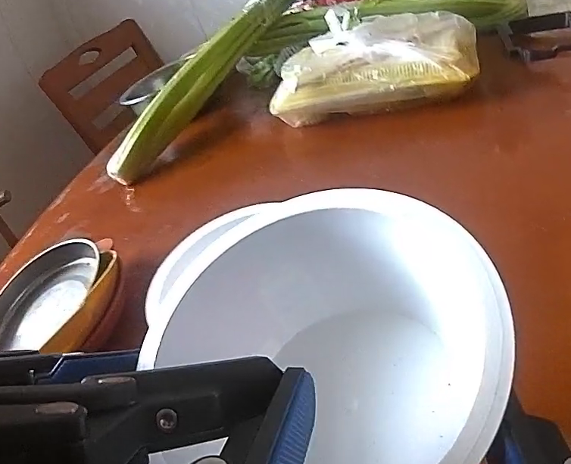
Question: So which is further, the surface at (32, 113) or the surface at (257, 381)?
Answer: Looks like the surface at (32, 113).

Question: What is the depth value of the surface at (57, 372), in inches?
Answer: The camera is 5.0 inches from the surface at (57, 372).

Question: For this photo, is the surface at (53, 45) or the surface at (223, 335) closer to the camera?
Answer: The closer one is the surface at (223, 335).

Question: Check whether the distance from the camera to the surface at (400, 334) is below 3.5 inches.
Answer: no

Question: Find the distance between the surface at (198, 57) and the camera. Give it in inches.
Answer: Depth: 21.4 inches.

Question: Find the distance between the surface at (223, 335) and the surface at (53, 45). Give it in inches.
Answer: Just about 60.4 inches.

